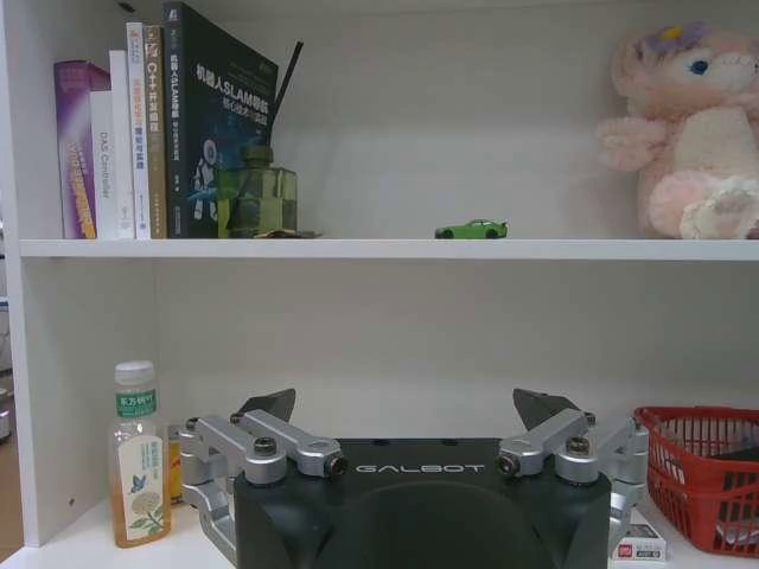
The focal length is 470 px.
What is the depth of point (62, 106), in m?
0.534
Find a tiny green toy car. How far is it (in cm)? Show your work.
Position in the image: (480, 228)
Edge pixels: (437, 229), (508, 229)
Size in pixels = 508 - 437 = 71 px
True size ≈ 8.0 cm
Depth = focal length × true size / size in pixels = 470 × 8.0 / 71 = 53.0 cm
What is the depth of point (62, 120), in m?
0.536
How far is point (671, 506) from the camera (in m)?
0.560
